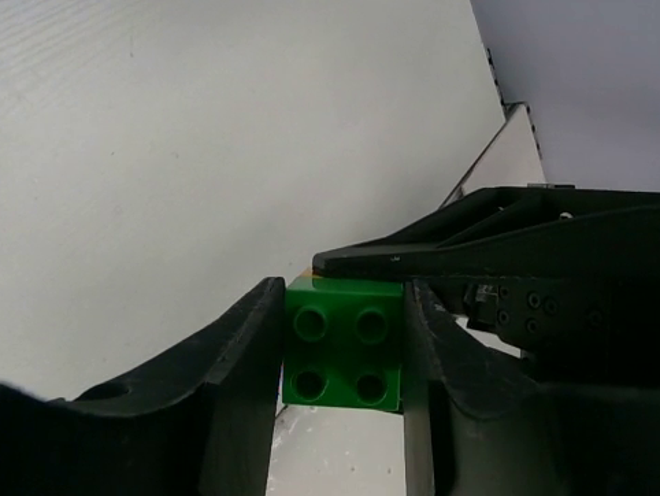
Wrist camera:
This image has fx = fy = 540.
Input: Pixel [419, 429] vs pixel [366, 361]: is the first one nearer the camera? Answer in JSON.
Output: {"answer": true}
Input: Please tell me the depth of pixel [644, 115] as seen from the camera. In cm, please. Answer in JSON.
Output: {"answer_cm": 60.7}
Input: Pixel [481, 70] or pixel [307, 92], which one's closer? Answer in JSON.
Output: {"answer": "pixel [307, 92]"}
